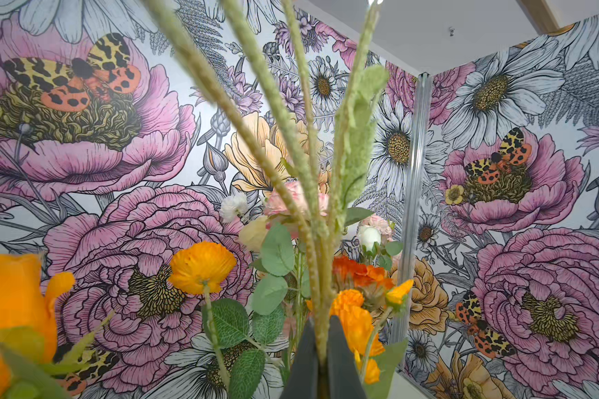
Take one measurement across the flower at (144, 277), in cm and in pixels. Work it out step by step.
Actual size ≈ 28.7 cm
Endpoints: (86, 213), (196, 333)
Apparent size = √((196 − 86)² + (333 − 213)²) = 163 px
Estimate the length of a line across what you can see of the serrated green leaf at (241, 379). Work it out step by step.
Actual size ≈ 2.2 cm
Endpoints: (231, 376), (257, 385)
Apparent size = √((257 − 231)² + (385 − 376)²) = 28 px
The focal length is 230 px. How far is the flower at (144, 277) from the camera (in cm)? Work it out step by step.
Distance from the camera = focal length × actual size / apparent size = 230 × 28.7 / 163 = 40.5 cm
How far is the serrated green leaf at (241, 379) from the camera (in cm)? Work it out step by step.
Distance from the camera = focal length × actual size / apparent size = 230 × 2.2 / 28 = 18.1 cm
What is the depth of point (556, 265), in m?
0.528
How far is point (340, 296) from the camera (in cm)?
20.4
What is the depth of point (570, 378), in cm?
49.7
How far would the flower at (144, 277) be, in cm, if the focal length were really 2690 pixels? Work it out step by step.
Distance from the camera = focal length × actual size / apparent size = 2690 × 28.7 / 163 = 473.6 cm
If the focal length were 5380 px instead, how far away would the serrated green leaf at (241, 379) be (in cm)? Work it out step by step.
Distance from the camera = focal length × actual size / apparent size = 5380 × 2.2 / 28 = 422.7 cm
